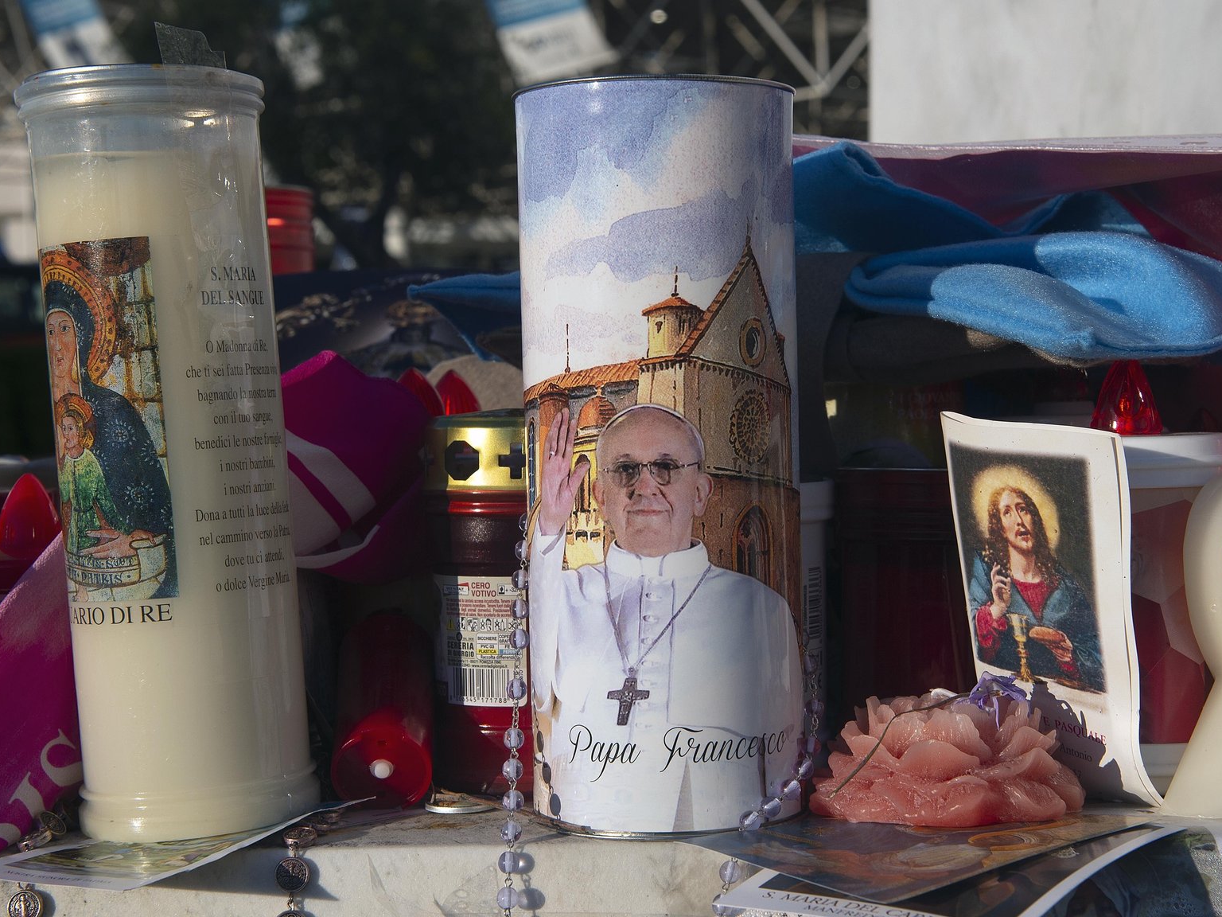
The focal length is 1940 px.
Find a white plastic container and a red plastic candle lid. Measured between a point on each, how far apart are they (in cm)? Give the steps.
White plastic container: at (1165, 583), depth ~ 63.9 cm
Red plastic candle lid: at (381, 762), depth ~ 66.2 cm
Offset in the image plane ~ 26.9 cm
Depth offset = 66.2 - 63.9 = 2.3 cm
Total distance = sqrt(offset in the image plane**2 + depth offset**2) = sqrt(26.9**2 + 2.3**2) = 27.0 cm
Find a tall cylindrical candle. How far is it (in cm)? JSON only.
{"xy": [166, 450], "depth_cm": 61.6}
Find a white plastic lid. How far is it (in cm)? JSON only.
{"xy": [1176, 459], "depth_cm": 63.2}
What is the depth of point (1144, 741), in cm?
64.4
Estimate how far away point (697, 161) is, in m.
0.607
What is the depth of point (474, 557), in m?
0.685
